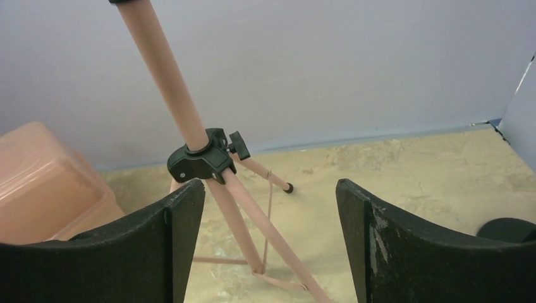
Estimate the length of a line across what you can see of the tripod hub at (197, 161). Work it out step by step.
Real span ≈ 5.6 cm
Endpoints: (168, 171), (228, 152)
Span in the image = sqrt((228 - 168)^2 + (171 - 152)^2) = 63 px
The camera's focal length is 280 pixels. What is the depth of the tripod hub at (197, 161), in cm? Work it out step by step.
Distance = focal length * real span / span in the image = 280 * 5.6 / 63 = 24.9 cm
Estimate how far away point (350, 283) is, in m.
0.409
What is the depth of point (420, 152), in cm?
57.0
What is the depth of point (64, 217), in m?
0.422
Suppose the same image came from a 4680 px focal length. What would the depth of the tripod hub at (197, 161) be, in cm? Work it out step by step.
Distance = focal length * real span / span in the image = 4680 * 5.6 / 63 = 416.0 cm
